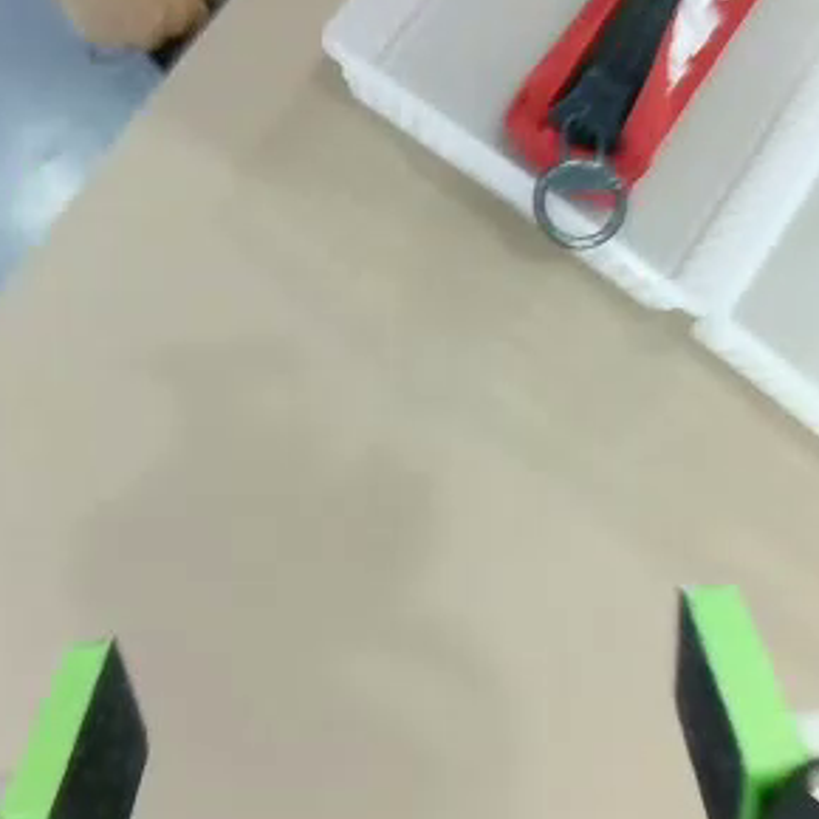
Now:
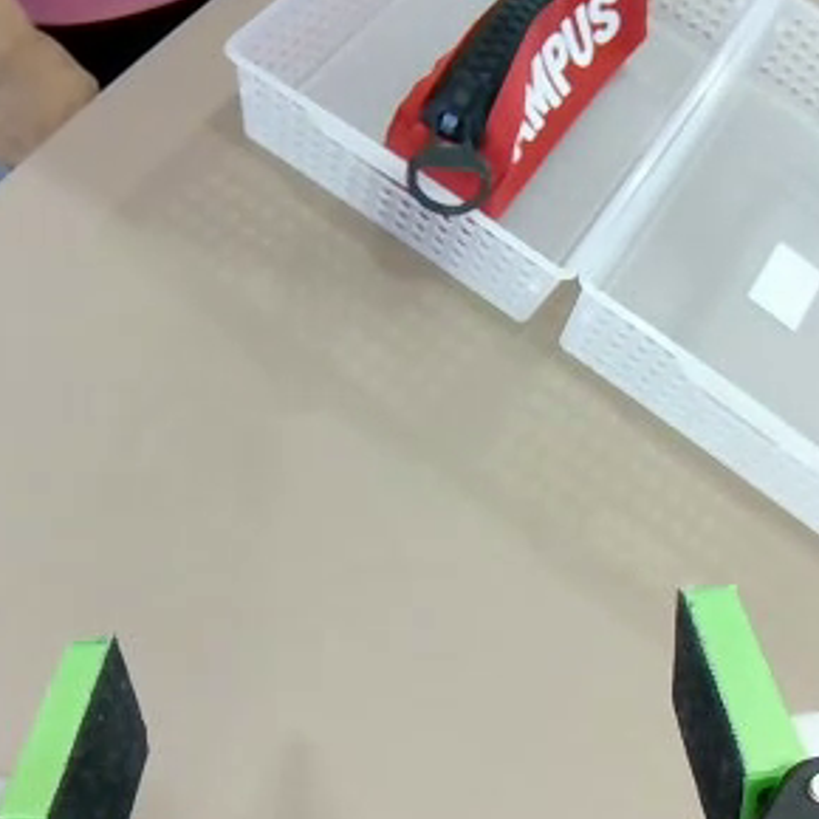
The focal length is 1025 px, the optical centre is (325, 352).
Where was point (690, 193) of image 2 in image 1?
out of view
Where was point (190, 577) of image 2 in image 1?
[317, 593]
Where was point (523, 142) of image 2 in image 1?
[663, 105]
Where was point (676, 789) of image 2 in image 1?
hidden
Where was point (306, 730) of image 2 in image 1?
[428, 731]
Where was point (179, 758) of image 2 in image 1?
[312, 759]
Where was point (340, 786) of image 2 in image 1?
[457, 779]
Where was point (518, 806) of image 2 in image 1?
[617, 793]
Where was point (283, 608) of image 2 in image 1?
[407, 621]
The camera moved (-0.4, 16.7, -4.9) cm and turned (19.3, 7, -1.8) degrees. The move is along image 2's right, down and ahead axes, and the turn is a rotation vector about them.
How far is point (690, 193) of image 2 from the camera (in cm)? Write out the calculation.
Same point in image 1: out of view, so can't triangulate
Depth: about 59.4 cm
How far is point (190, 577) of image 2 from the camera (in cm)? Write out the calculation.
Same point in image 1: (317, 593)
Lens distortion: small
With the camera's turn undone = (317, 593) rotated by (-19.3, -7, 1.8) degrees = (164, 1008)
Parallax in y = 1008 - 577 = 431 px
Pixels from centre = 1008 - 352 = 656 px
Depth = (focal length * move down - pixels from centre * move ahead) / parallax = (1025 * 16.7 - 656 * (-4.9)) / 431 = (17117.5 - (-3214.4)) / 431 = 20331.9 / 431 = 47.2 cm
